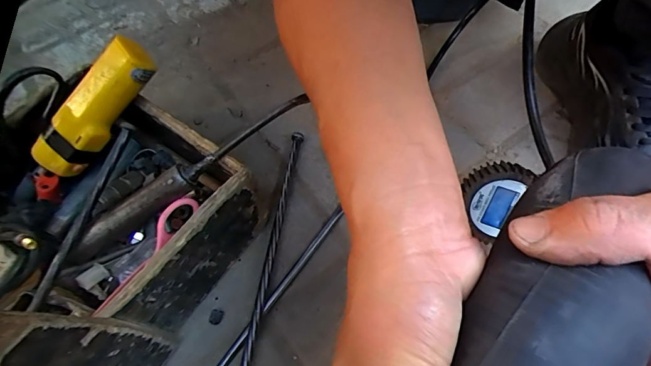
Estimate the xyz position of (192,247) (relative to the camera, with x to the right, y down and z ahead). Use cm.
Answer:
(-10.3, 5.0, 28.8)

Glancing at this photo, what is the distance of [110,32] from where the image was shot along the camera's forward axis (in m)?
0.566

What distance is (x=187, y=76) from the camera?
489 millimetres

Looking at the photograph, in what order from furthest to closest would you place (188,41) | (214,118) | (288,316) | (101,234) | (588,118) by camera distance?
(188,41)
(214,118)
(588,118)
(288,316)
(101,234)

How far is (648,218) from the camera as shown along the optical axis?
130mm

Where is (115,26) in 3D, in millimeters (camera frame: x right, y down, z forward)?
(-319, -239, 566)

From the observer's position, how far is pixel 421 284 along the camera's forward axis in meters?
0.142

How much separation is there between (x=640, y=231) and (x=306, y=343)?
272 millimetres

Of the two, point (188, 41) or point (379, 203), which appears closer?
point (379, 203)

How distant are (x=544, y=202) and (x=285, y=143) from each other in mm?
304

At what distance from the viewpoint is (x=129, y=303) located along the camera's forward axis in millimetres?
258

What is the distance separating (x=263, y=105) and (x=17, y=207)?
273 mm

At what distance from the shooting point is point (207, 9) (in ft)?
1.837

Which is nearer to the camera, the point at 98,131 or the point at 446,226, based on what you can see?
the point at 446,226

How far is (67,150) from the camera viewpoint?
324 mm

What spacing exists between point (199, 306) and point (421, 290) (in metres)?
0.270

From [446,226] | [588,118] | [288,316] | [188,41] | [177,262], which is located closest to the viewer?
[446,226]

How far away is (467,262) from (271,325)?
9.11 inches

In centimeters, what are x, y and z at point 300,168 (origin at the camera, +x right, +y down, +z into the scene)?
(-2.8, -1.6, 41.5)

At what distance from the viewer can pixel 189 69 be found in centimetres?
49.6

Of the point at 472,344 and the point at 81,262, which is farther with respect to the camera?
the point at 81,262

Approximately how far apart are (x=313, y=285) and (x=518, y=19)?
0.435 meters

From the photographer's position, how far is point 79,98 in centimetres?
31.8
